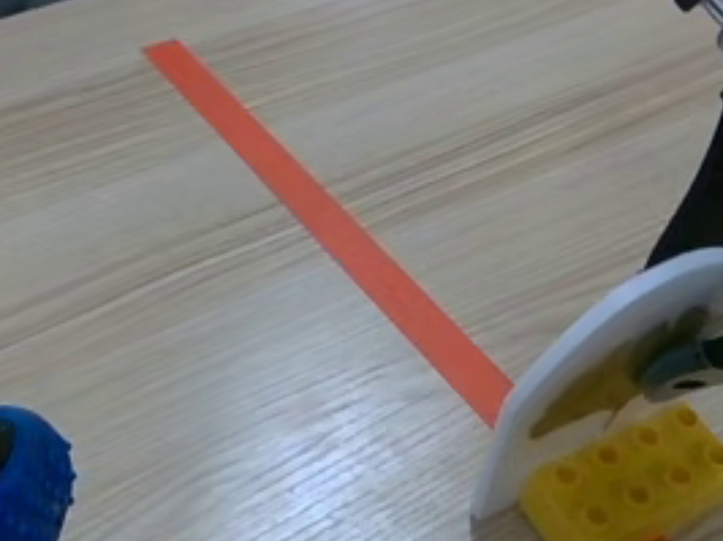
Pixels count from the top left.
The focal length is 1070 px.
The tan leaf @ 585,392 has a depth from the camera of 30 cm.
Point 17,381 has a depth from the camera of 38 cm.
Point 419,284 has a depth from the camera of 42 cm.
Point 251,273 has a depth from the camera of 42 cm.
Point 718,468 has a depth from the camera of 33 cm.
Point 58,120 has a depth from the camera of 50 cm.
